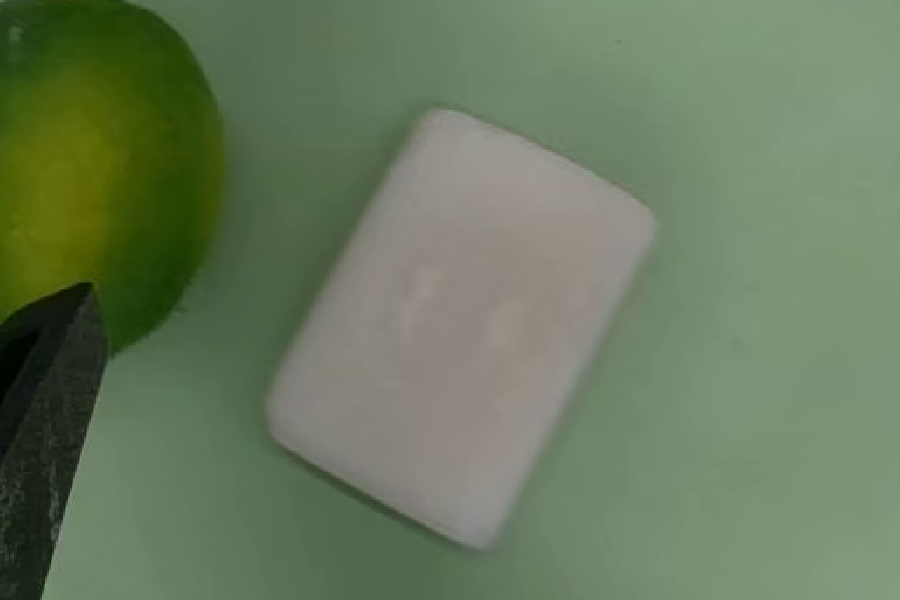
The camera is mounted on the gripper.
[request] Can you confirm whether the white soap bar is narrower than 3 cm?
[reply] no
[request] in the picture, is the white soap bar down or up relative to the green lime?
[reply] down
[request] To get to the white soap bar, must the green lime move right or left in the picture?
[reply] right
